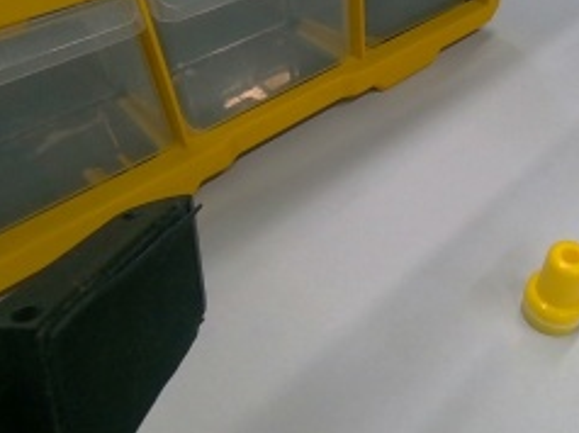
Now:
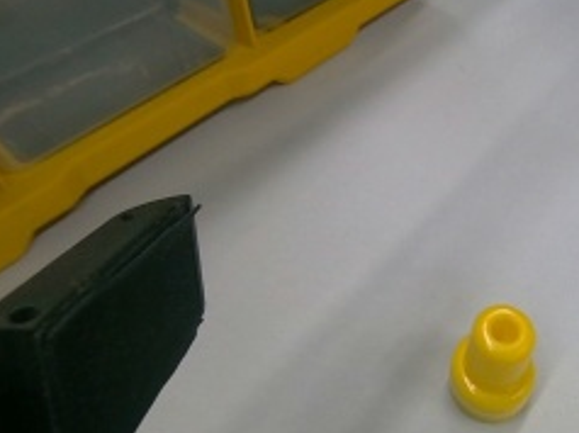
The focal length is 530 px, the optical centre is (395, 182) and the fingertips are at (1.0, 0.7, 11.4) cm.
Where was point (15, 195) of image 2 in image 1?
[193, 153]
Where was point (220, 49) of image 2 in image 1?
[336, 59]
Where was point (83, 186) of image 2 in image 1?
[236, 152]
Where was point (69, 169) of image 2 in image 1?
[229, 138]
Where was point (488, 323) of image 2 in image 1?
[559, 251]
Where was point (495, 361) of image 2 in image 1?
[564, 277]
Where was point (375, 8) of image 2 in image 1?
[454, 35]
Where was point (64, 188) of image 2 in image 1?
[225, 152]
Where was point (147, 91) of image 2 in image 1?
[283, 85]
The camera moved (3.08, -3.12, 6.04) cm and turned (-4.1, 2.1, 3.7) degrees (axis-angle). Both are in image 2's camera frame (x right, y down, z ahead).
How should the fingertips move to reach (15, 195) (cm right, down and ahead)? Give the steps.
Match in image 1: (193, 153)
Lens distortion: small
With the camera's turn undone = (193, 153) rotated by (4.1, -2.1, -3.7) degrees = (166, 128)
Parallax in x = 166 - 15 = 151 px
Pixels from centre = 166 - 395 = -229 px
Depth = (focal length * move right - pixels from centre * move ahead) / parallax = (530 * 3.08 - (-229) * 6.04) / 151 = (1632.4 - (-1383.16)) / 151 = 3015.56 / 151 = 20.0 cm
Right of the camera = (x - centre x) * depth / focal length = (15 - 395) * 20.0 / 530 = -14.3 cm
Down from the camera = (y - centre y) * depth / focal length = (195 - 182) * 20.0 / 530 = 0.5 cm
Offset = (right, down, depth) - fingertips = (-14.3, 0.5, 20.0) - (1.0, 0.7, 11.4) = (-15.3, -0.2, 8.6) cm
Between the fingers? no
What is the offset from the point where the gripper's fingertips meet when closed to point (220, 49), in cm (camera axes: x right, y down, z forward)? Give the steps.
Match in image 1: (336, 59)
Lens distortion: small
With the camera's turn undone = (336, 59) rotated by (4.1, -2.1, -3.7) degrees = (306, 22)
Parallax in x = 306 - 220 = 86 px
Pixels from centre = 306 - 395 = -89 px
Depth = (focal length * move right - pixels from centre * move ahead) / parallax = (530 * 3.08 - (-89) * 6.04) / 86 = (1632.4 - (-537.56)) / 86 = 2169.96 / 86 = 25.2 cm
Right of the camera = (x - centre x) * depth / focal length = (220 - 395) * 25.2 / 530 = -8.3 cm
Down from the camera = (y - centre y) * depth / focal length = (49 - 182) * 25.2 / 530 = -6.3 cm
Offset = (right, down, depth) - fingertips = (-8.3, -6.3, 25.2) - (1.0, 0.7, 11.4) = (-9.3, -7.0, 13.8) cm
Between the fingers? no
